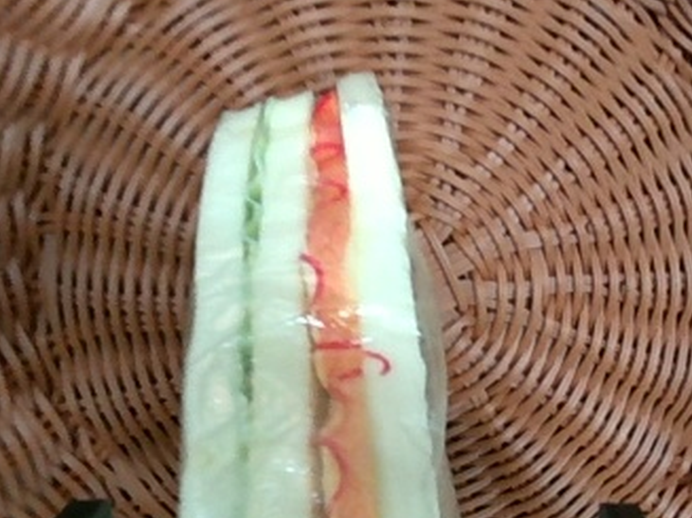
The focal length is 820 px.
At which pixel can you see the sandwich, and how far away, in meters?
(310, 413), 0.159 meters

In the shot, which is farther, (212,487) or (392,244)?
(392,244)

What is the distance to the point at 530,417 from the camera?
9.79 inches

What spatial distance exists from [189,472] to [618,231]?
0.145 metres

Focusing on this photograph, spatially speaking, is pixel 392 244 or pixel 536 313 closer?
pixel 392 244

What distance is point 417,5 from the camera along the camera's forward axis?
0.237m

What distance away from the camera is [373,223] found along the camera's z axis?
17.9 cm

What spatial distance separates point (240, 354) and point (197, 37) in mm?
114

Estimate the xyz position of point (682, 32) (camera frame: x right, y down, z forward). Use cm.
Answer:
(9.8, -6.6, 23.0)

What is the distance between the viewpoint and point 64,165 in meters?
0.247

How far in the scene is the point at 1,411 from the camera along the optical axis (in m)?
0.243

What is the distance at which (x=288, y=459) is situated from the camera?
0.510 feet

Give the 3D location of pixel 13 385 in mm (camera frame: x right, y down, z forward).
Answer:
(-96, 37, 249)

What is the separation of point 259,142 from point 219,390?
2.37 inches

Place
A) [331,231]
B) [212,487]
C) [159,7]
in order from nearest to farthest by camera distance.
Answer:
[212,487] < [331,231] < [159,7]

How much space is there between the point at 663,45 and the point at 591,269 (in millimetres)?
70

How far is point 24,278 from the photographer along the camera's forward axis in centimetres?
25.2

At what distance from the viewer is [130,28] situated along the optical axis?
0.783 ft
